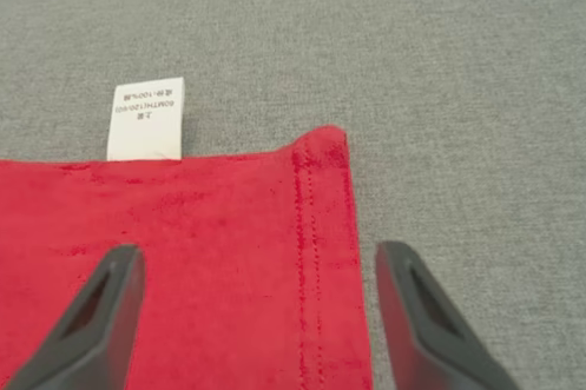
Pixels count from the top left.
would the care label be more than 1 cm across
yes
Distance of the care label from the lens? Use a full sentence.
The depth of the care label is 22.2 cm.
